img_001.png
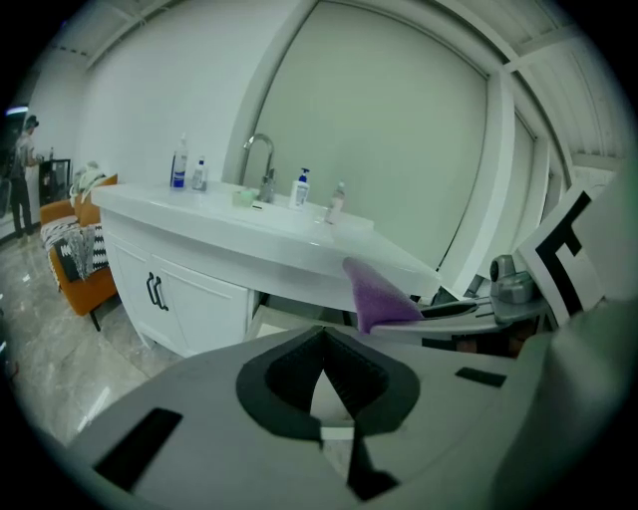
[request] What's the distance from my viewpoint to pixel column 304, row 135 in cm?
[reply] Depth: 68.7cm.
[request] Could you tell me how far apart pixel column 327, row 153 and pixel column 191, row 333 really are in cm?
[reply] The distance is about 97.6cm.
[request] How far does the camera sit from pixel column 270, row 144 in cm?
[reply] It's about 47.9cm away.
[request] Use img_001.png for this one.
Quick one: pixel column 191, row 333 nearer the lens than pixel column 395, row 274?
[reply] No
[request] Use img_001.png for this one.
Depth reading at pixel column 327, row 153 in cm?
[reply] Estimated at 72.6cm.
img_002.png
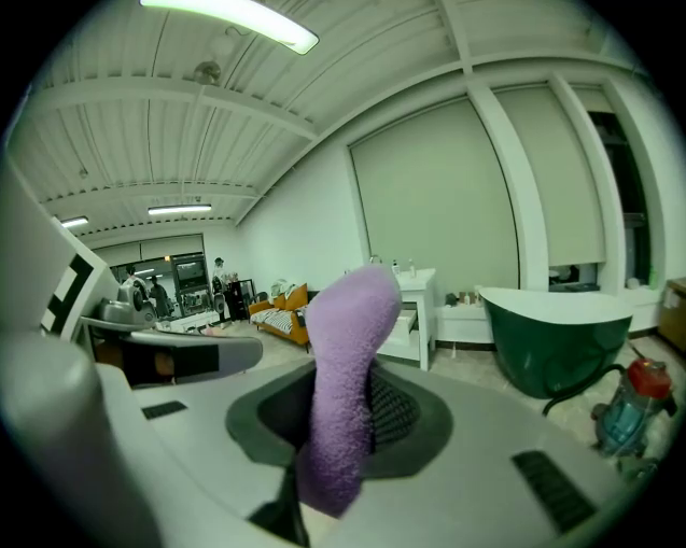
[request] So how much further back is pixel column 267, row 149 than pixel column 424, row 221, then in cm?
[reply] Depth difference is 40.6cm.
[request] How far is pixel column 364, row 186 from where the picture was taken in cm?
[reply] I'd estimate 182.8cm.
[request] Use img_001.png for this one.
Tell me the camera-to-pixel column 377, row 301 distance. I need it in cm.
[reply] Around 13.0cm.
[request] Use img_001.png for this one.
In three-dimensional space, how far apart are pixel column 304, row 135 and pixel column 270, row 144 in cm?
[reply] Roughly 32.3cm in a straight line.
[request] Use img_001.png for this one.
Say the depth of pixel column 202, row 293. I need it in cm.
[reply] Estimated at 29.2cm.
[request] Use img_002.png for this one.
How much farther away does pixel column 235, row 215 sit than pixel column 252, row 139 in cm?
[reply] Just about 231.2cm.
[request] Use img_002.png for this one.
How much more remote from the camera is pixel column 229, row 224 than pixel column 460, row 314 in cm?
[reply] I'd say 274.3cm.
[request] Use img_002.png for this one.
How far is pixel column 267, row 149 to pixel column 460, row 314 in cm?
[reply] ~311.8cm
